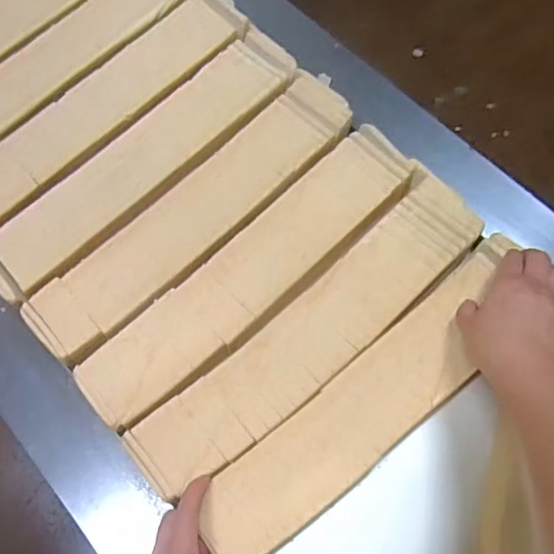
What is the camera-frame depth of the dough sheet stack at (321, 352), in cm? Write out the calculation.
Opposite edges: (147, 478), (465, 203)
Real size across the view ~ 38.3 cm
Apparent size = sqrt((465 - 147)**2 + (478 - 203)**2) = 420 px
Focal length ~ 570 px
Distance = focal length * real size / apparent size = 570 * 38.3 / 420 = 52.0 cm
